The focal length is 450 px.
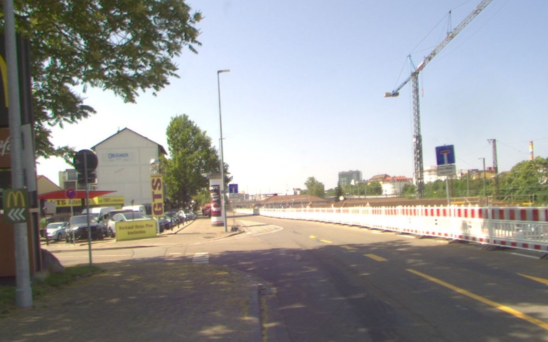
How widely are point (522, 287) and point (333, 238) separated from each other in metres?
12.0

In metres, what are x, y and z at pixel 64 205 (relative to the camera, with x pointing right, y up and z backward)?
(-25.18, -4.00, -53.56)

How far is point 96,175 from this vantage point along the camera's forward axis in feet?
36.9

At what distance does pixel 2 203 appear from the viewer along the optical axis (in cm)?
792

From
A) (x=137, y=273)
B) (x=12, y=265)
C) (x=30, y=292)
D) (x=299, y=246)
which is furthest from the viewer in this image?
(x=299, y=246)

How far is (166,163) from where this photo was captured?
7349cm

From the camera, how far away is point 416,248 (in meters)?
13.2

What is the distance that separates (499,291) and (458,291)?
0.58 meters

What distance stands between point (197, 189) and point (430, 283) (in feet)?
221

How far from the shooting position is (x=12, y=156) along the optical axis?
8.00m

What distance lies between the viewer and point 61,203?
53087 mm

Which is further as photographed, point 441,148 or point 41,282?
point 441,148

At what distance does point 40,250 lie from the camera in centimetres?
815

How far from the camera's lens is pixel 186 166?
73.6m

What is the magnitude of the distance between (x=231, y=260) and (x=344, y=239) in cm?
608

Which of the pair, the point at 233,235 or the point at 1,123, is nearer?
the point at 1,123

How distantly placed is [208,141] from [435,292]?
241ft

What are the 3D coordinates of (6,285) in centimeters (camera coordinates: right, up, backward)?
(-486, -199, -793)

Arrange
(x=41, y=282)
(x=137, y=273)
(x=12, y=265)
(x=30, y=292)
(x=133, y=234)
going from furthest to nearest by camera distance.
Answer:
(x=133, y=234) > (x=137, y=273) > (x=41, y=282) > (x=12, y=265) > (x=30, y=292)

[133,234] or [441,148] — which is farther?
[133,234]

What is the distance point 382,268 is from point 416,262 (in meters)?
0.99

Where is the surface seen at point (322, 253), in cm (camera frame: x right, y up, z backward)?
(149, -243, -1358)

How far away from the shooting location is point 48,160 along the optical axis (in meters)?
11.3
